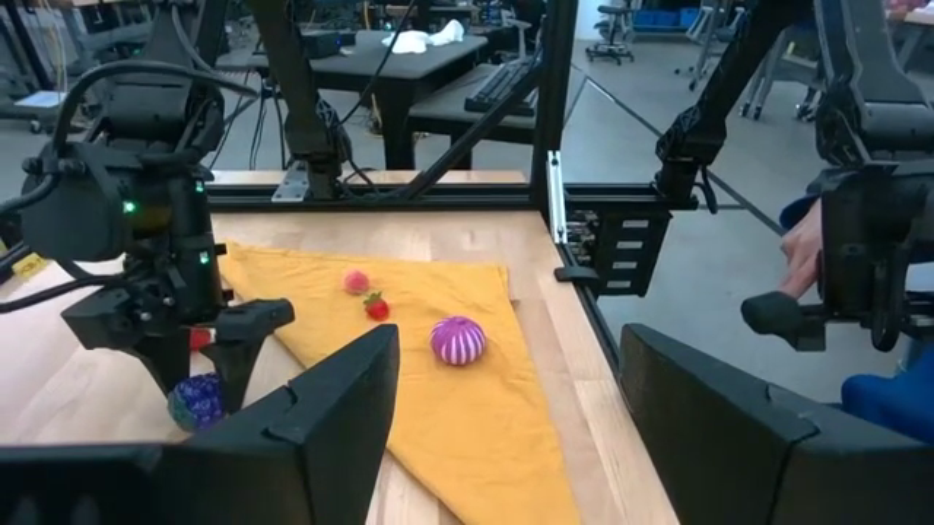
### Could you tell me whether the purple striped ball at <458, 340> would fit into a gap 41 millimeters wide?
no

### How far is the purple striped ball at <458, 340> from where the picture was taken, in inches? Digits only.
18.6

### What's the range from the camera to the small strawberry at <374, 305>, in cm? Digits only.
54.5

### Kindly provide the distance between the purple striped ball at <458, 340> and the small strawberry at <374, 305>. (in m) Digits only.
0.126

